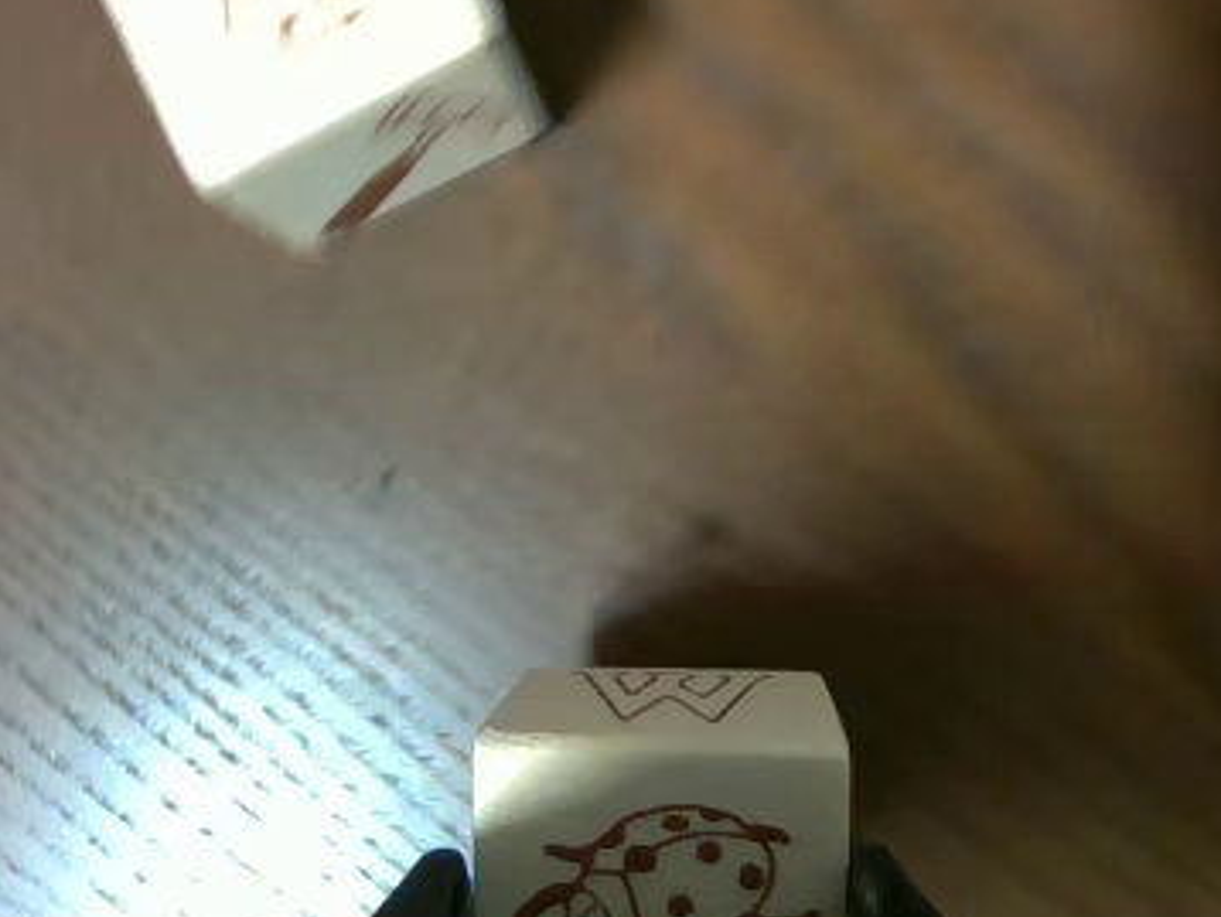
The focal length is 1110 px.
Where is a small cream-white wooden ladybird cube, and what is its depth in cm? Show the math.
Position in the image: (659, 772)
Edges: (479, 879), (844, 879)
Size in the image = 844 − 479 = 365 px
Real size ≈ 2.9 cm
Distance = focal length × real size / size in the image = 1110 × 2.9 / 365 = 8.8 cm
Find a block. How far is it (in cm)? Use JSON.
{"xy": [318, 46], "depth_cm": 9.5}
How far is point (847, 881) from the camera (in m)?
0.088
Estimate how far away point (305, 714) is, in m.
0.132
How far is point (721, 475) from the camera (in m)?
0.127
